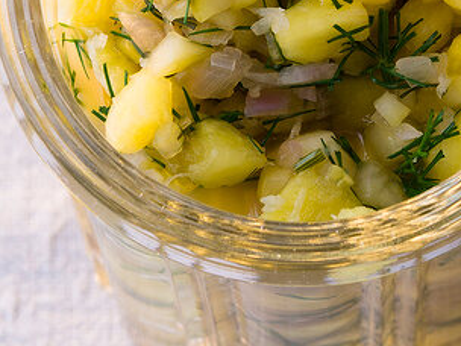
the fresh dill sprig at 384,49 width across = 0.011 m.
